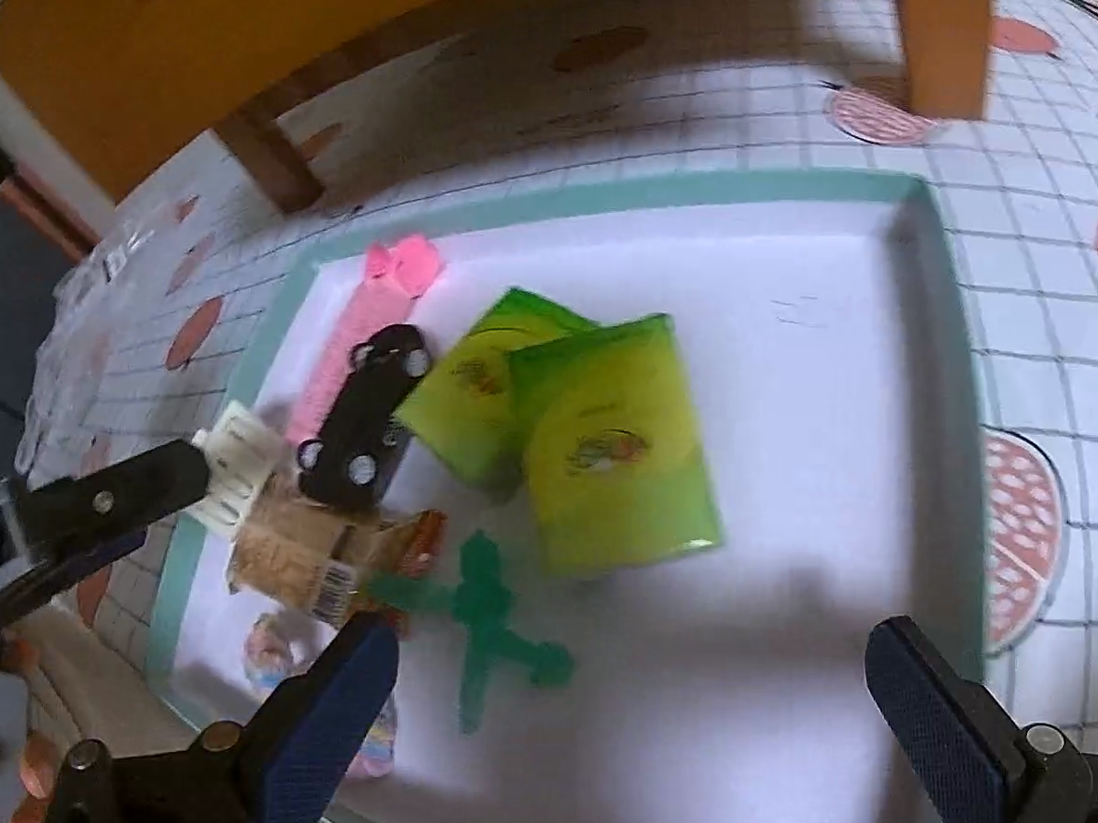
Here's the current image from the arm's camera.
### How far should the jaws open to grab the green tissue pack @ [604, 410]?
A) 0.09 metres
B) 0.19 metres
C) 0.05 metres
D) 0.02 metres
C

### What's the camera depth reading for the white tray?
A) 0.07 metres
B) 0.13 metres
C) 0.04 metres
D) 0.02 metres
B

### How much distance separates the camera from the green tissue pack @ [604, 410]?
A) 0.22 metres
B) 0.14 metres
B

